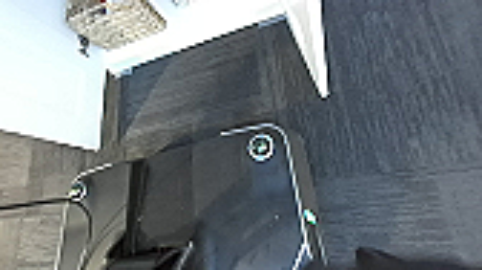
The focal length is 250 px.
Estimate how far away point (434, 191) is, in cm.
63.3
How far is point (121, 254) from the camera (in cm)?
58.1
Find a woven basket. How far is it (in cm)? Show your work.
Location: (116, 18)
Edge pixels: (70, 27), (164, 27)
Span in the image = 164 − 70 = 94 px
True span ≈ 35.6 cm
Distance from the camera = focal length × true span ÷ span in the image = 250 × 35.6 ÷ 94 = 94.7 cm
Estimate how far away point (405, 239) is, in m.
0.631
